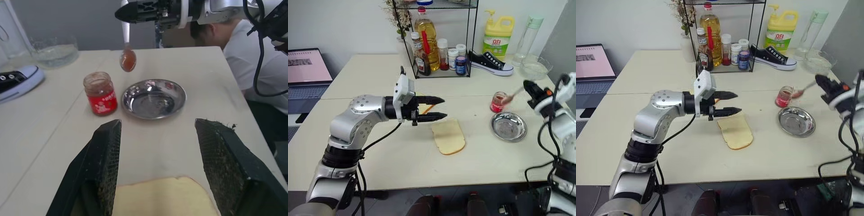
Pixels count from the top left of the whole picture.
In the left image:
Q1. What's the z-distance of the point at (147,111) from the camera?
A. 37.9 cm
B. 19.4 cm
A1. A. 37.9 cm

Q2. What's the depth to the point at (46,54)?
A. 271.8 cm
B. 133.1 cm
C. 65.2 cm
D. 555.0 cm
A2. C. 65.2 cm

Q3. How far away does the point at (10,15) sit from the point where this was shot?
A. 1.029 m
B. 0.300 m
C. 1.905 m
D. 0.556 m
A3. D. 0.556 m

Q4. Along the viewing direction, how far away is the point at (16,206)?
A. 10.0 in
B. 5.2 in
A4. A. 10.0 in

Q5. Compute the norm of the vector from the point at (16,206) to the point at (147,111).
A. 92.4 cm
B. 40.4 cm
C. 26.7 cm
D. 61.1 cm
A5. C. 26.7 cm

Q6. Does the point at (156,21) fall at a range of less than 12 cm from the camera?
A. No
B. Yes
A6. A. No

